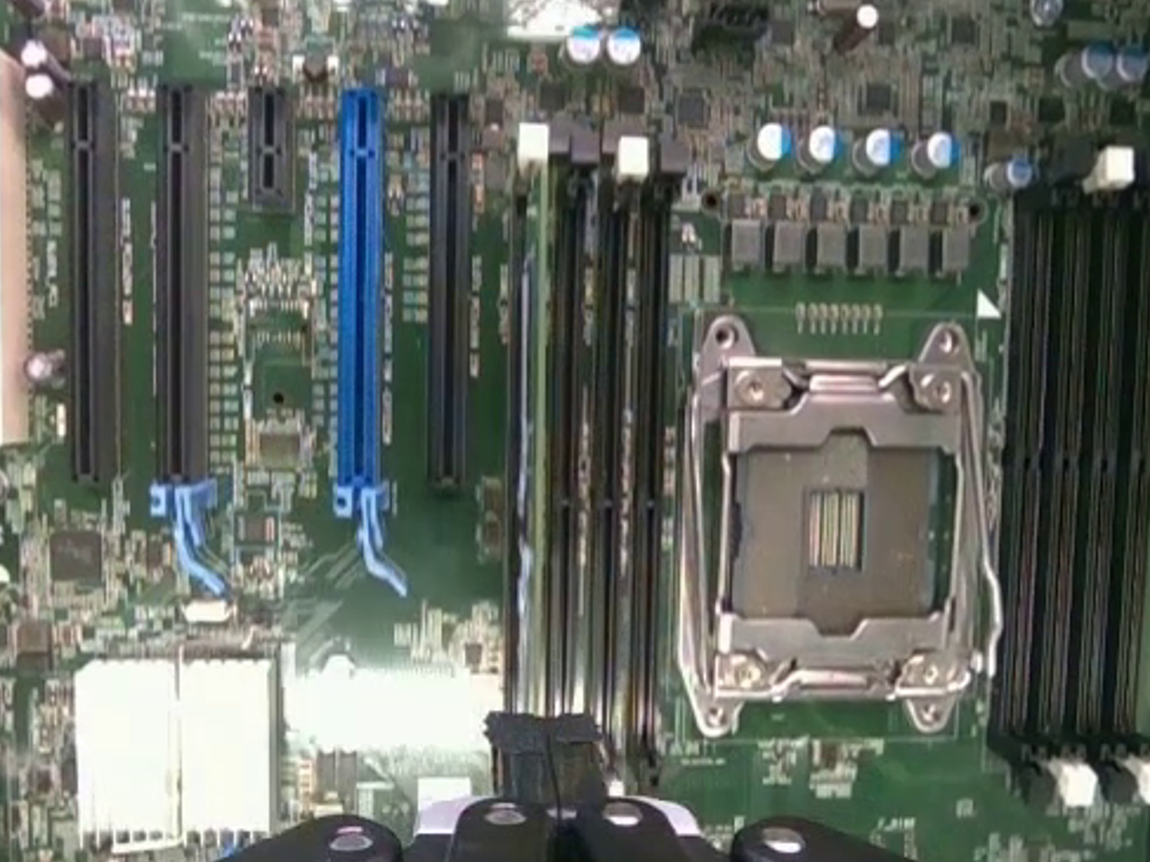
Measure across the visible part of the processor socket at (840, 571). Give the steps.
Actual size: about 8.3 cm
Edges: (838, 697), (844, 362)
Apparent size = sqrt((844 - 838)^2 + (697 - 362)^2) = 335 px
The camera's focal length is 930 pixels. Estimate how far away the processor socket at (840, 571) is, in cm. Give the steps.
Depth = focal length * actual size / apparent size = 930 * 8.3 / 335 = 23.0 cm
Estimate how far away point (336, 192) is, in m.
0.219
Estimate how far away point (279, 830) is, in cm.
22.8
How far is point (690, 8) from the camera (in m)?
0.222
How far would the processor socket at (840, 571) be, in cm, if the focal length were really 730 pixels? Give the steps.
Depth = focal length * actual size / apparent size = 730 * 8.3 / 335 = 18.1 cm
